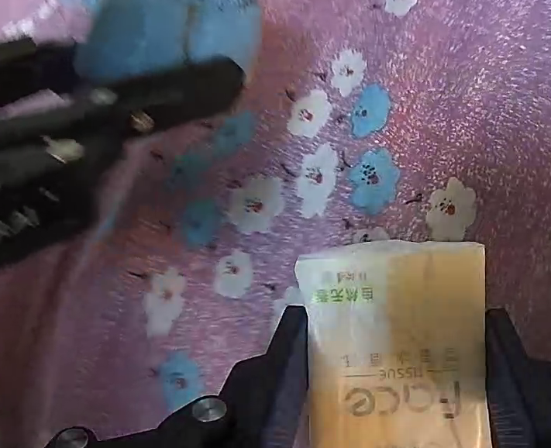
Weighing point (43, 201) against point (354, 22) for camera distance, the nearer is point (43, 201).
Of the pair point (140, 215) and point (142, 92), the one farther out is point (140, 215).
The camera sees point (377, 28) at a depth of 187 mm.
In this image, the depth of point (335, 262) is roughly 119 mm.
